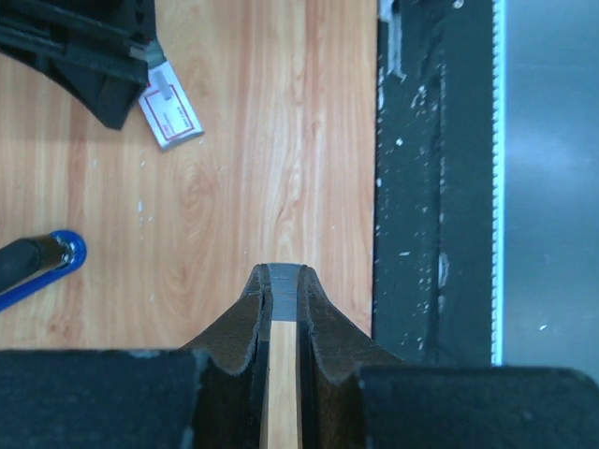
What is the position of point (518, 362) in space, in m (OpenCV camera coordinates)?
(0.214, 0.135, 0.397)

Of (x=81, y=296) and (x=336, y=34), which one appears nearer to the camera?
(x=81, y=296)

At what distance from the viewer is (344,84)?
384 millimetres

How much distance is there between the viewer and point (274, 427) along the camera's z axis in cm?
36.2

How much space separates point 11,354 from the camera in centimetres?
3.3

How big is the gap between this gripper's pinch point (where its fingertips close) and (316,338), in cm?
6.7

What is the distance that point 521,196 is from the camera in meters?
0.40

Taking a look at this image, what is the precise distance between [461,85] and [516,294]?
0.21 metres

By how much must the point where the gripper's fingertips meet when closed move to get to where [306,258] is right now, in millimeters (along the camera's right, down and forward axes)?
(11, 12, 223)

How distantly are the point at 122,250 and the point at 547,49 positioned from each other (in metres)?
0.46

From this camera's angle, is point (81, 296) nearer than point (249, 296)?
No

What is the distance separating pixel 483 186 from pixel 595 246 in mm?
136

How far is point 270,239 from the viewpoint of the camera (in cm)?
36.7

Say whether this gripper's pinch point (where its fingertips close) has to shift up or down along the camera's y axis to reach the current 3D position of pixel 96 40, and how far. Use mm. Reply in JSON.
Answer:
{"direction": "up", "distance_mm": 136}

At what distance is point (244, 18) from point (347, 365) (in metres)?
0.37

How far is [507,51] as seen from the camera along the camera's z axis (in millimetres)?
407

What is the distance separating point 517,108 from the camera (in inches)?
16.00

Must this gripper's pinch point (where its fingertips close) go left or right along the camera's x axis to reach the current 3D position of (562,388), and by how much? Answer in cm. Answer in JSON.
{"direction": "right", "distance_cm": 2.7}

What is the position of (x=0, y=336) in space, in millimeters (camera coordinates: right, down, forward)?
(-250, 94, 328)

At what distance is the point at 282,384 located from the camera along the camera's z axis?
1.195ft

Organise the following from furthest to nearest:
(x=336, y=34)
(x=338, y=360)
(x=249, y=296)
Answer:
1. (x=336, y=34)
2. (x=249, y=296)
3. (x=338, y=360)

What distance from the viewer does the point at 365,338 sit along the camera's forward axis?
8.5 cm

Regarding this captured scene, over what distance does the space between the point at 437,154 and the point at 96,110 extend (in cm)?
30.0

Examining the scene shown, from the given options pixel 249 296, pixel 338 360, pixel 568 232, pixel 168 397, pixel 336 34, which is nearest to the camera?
pixel 168 397

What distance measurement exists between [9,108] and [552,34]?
519 millimetres

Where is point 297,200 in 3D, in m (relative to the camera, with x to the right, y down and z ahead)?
(-0.003, -0.022, 0.373)
